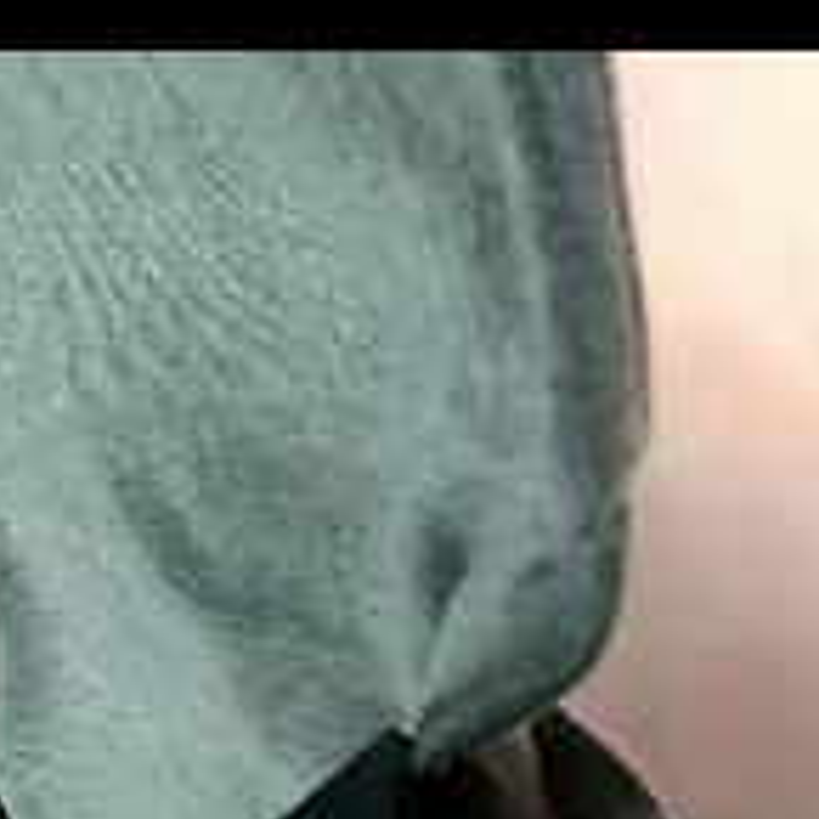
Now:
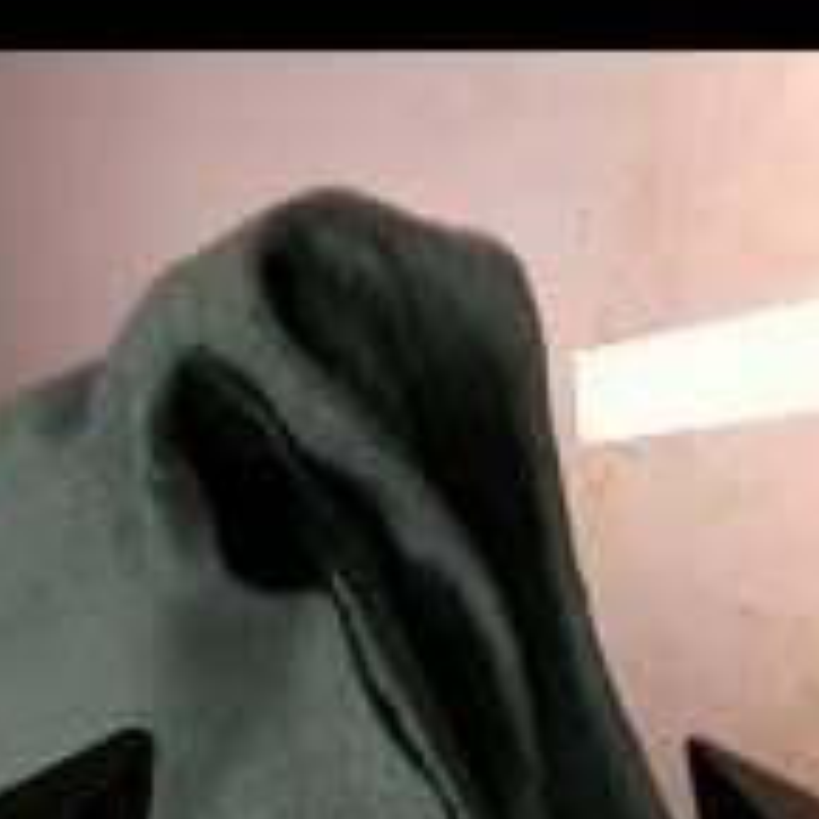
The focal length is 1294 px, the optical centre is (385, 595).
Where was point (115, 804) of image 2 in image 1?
on the gripper
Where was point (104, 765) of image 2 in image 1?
on the gripper
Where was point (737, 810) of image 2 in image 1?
on the gripper
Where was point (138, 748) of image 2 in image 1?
on the gripper
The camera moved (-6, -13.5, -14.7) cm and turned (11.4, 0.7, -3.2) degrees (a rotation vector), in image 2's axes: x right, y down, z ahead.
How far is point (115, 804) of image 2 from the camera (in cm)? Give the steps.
In image 1: it moves with the camera, so can't triangulate
Depth by eye ~ 14.9 cm
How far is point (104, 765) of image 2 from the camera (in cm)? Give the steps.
In image 1: it moves with the camera, so can't triangulate
Depth by eye ~ 15.0 cm
